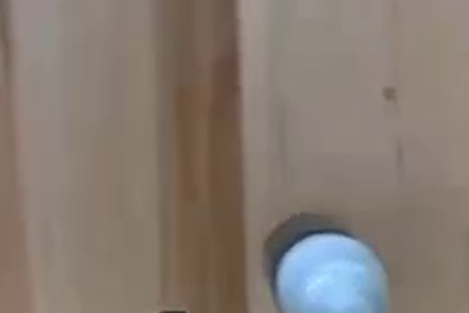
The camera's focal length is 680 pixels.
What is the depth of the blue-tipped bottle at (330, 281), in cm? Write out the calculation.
True span ≈ 1.9 cm
Endpoints: (272, 281), (386, 281)
Span in the image = 386 - 272 = 114 px
Depth = focal length * true span / span in the image = 680 * 1.9 / 114 = 11.3 cm
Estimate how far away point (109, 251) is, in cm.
13.7
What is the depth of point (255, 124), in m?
0.14
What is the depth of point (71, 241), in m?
0.14
